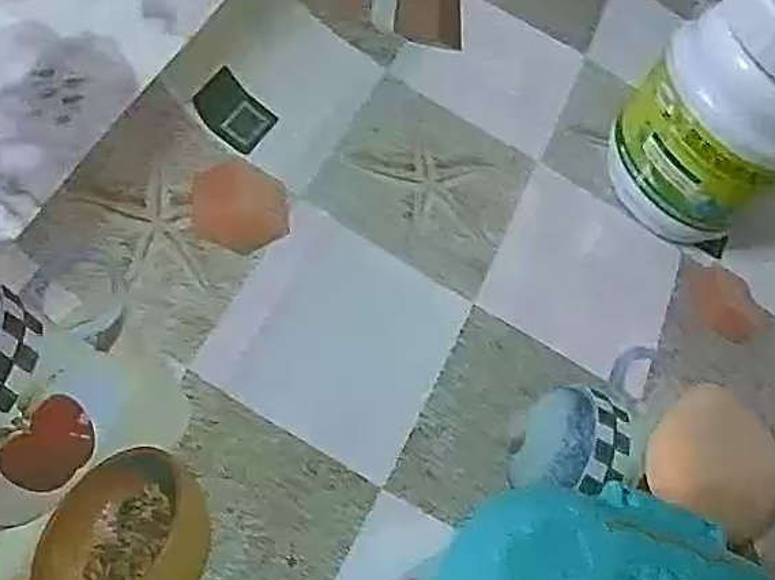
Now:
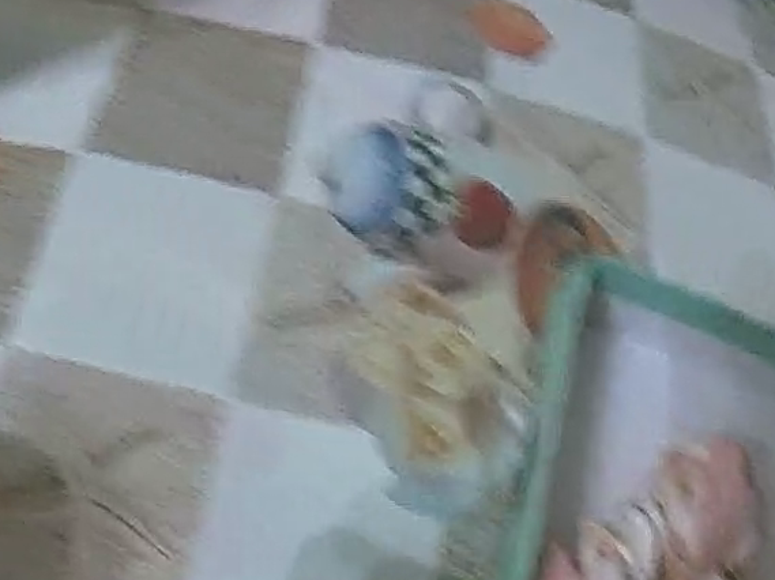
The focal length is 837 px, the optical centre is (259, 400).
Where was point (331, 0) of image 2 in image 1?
out of view
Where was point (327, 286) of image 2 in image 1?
out of view
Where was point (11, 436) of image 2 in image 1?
out of view
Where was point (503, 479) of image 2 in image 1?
out of view
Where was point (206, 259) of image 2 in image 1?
out of view
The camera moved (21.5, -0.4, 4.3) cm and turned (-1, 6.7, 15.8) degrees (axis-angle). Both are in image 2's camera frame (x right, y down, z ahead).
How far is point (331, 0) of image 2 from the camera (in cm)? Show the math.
Same point in image 1: out of view, so can't triangulate
Estimated depth ≈ 27.8 cm
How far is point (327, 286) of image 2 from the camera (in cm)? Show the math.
Same point in image 1: out of view, so can't triangulate
Estimated depth ≈ 23.5 cm
